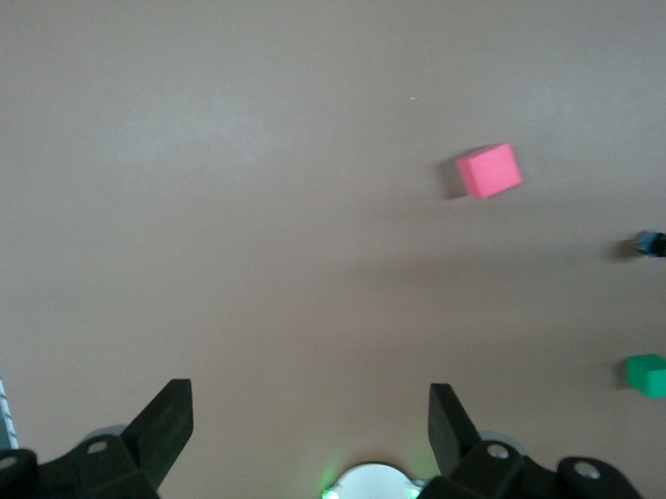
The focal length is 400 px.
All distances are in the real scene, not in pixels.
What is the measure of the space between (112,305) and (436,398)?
2.191 ft

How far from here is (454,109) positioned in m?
0.60

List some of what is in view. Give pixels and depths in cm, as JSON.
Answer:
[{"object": "button", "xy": [650, 244], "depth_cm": 62.1}]

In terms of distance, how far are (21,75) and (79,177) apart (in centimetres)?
16.0

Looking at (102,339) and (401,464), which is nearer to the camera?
(102,339)

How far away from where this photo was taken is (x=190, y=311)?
0.67 metres

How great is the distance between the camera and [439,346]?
0.69 m

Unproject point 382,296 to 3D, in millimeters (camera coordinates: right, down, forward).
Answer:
(76, 71, 667)

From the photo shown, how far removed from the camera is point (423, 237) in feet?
2.12

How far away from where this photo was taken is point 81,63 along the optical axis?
0.59m

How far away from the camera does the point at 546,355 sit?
691mm

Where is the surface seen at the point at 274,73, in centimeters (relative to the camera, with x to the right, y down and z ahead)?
(-9.1, -26.5, 58.9)

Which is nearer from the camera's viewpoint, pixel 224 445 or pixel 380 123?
pixel 380 123

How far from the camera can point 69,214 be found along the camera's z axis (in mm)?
635

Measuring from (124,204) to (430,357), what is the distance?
22.06 inches

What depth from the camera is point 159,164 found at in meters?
0.62

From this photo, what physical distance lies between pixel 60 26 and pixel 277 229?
422 millimetres
